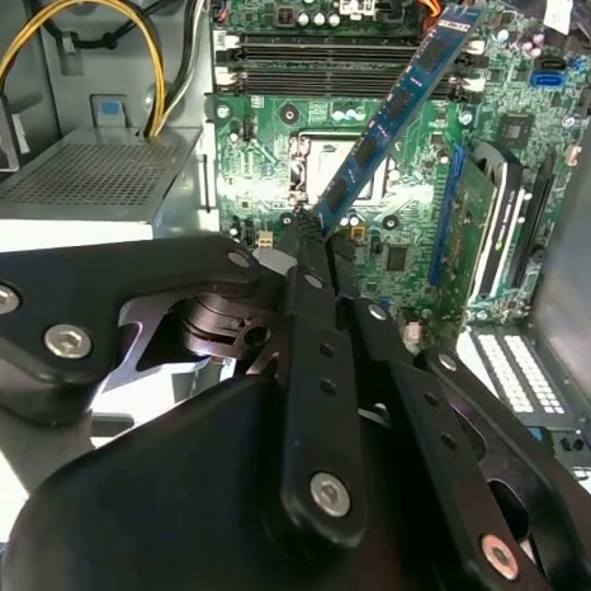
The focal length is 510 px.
Seen from the camera, does the ram appear farther or closer than the green motherboard @ 406,235?
Closer
With the green motherboard @ 406,235 as the fixed target, is the ram moved down or up in the image?
Down
Which way does the ram need to move, left or right, to be horizontally centred in the photo?
Left
